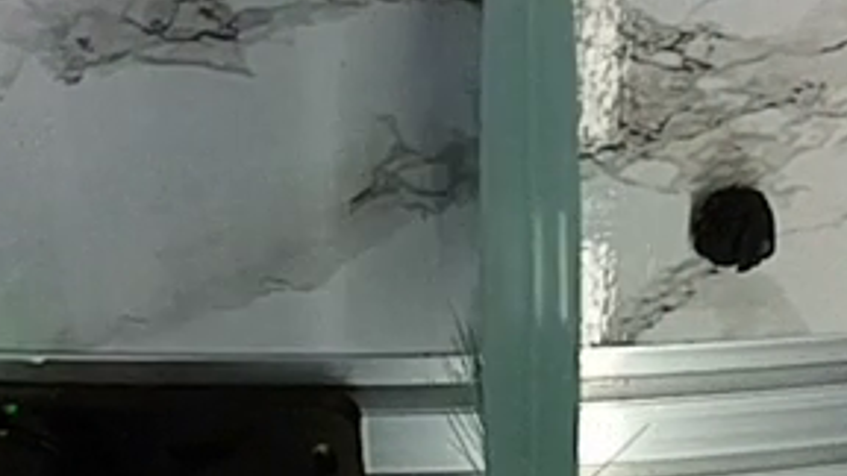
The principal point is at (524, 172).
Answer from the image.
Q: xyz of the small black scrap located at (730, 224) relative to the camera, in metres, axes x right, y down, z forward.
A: [0.050, 0.013, 0.240]
